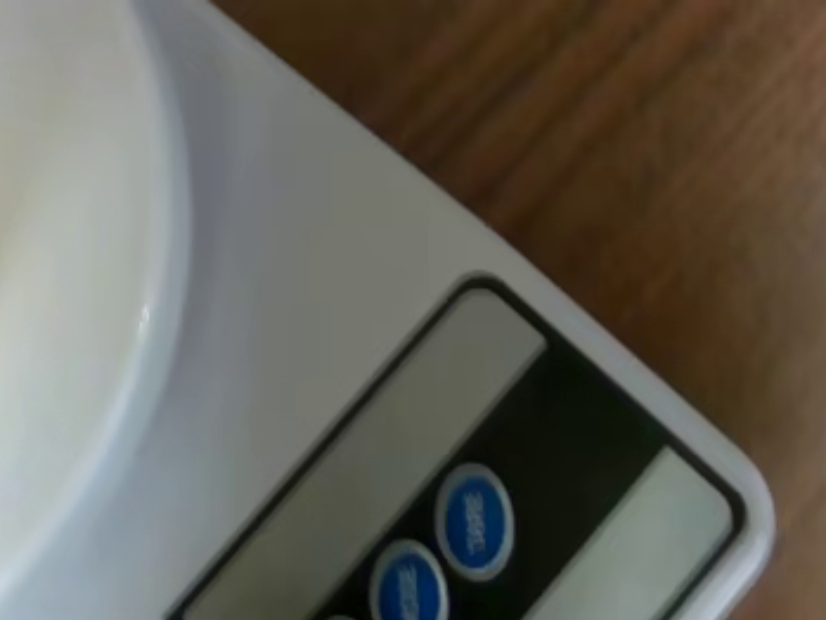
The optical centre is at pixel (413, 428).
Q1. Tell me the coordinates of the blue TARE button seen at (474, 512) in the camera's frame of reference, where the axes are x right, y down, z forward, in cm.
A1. (0.9, 1.2, 11.1)

